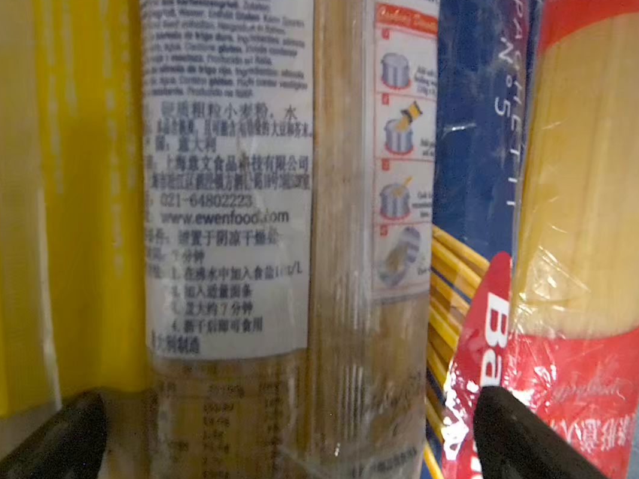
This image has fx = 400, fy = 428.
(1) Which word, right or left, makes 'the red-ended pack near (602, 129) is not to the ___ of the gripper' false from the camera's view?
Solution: Right
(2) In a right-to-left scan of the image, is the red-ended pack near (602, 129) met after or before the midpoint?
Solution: Before
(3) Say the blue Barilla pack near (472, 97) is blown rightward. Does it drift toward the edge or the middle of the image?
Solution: The edge
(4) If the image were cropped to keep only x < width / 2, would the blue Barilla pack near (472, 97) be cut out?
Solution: Yes
